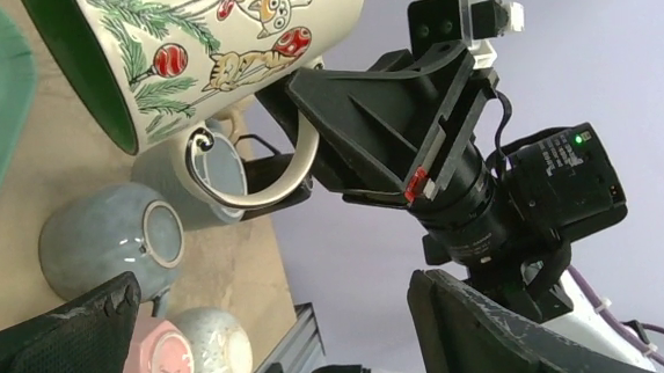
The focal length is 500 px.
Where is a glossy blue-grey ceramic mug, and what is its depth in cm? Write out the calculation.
Location: (114, 232)
Endpoints: (42, 230), (182, 255)
Apparent size = √((182 − 42)² + (255 − 230)²) = 142 px
Actual size ≈ 10.5 cm
Distance from the camera = focal length × actual size ÷ apparent size = 500 × 10.5 ÷ 142 = 37.0 cm
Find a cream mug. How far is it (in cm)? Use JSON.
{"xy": [185, 6], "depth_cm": 16.0}
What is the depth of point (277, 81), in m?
0.227
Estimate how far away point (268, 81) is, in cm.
20.8
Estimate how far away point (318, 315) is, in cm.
90.2
